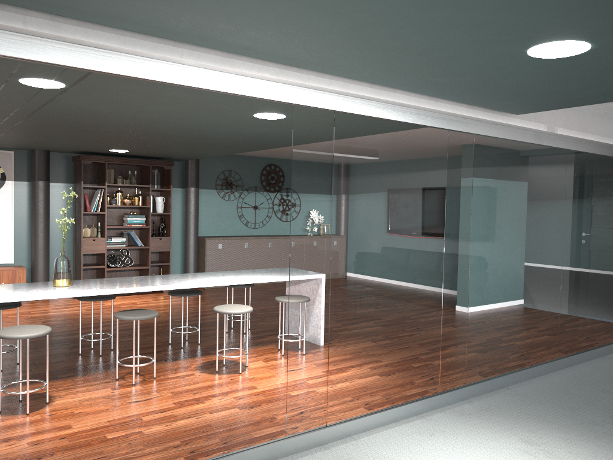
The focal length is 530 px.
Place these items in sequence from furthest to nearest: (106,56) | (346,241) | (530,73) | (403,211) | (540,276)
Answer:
(540,276)
(403,211)
(346,241)
(530,73)
(106,56)

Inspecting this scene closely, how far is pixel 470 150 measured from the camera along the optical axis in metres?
3.70

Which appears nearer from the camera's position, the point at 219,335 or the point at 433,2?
the point at 433,2

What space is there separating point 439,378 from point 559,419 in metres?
0.79

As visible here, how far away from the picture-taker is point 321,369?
2998mm

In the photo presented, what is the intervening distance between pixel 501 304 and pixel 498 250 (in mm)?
415

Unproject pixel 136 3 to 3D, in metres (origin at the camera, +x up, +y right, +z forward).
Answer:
(0.79, -0.59, 1.85)

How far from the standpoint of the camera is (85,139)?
5905 mm

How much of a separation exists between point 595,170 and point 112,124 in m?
4.35

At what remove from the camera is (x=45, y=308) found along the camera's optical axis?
667 cm

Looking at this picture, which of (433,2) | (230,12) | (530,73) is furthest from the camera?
(530,73)

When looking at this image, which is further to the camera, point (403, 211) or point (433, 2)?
point (403, 211)

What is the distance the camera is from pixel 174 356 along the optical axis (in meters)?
4.67

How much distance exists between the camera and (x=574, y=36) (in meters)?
2.08

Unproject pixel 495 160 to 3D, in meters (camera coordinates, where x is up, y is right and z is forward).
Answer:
(0.51, 1.38, 3.87)

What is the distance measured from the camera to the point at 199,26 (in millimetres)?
2066

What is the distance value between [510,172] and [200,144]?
3473 mm

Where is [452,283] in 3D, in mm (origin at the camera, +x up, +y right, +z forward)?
(-364, 1006, 3647)

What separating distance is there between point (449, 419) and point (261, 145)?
370cm

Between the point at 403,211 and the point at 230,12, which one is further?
the point at 403,211

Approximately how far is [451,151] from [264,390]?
2.15 m

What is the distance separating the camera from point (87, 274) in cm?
775

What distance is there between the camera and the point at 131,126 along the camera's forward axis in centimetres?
481
